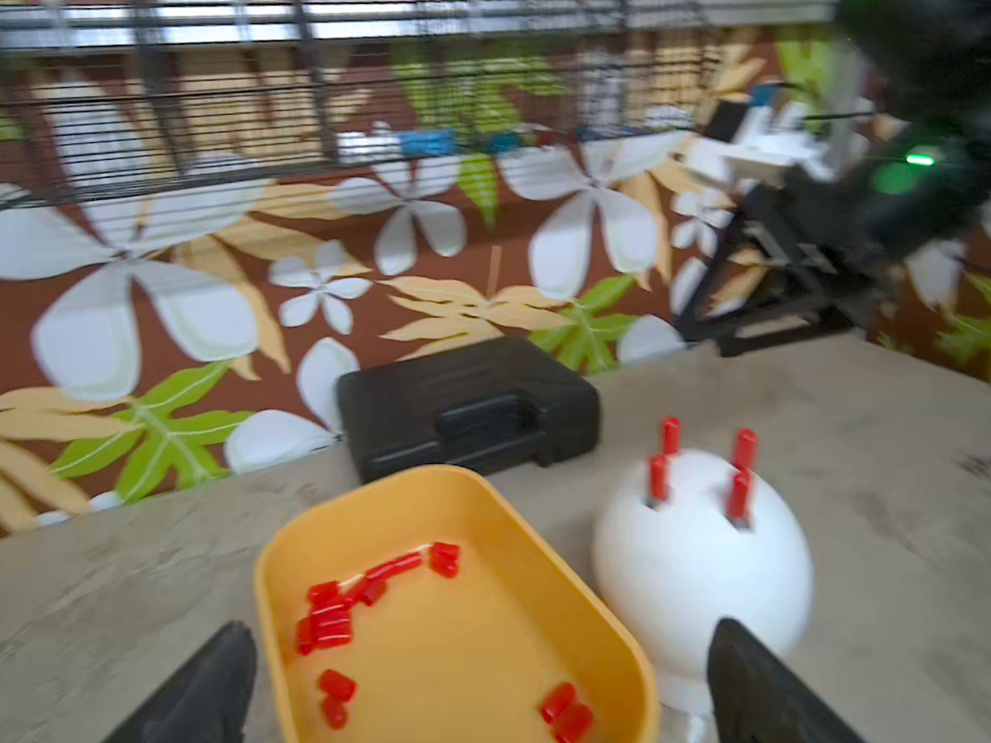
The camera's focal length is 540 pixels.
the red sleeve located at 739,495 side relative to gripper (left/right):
right
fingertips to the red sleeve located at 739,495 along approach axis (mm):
146
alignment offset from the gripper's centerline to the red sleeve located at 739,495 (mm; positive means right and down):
127, 94
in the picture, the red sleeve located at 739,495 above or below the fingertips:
above
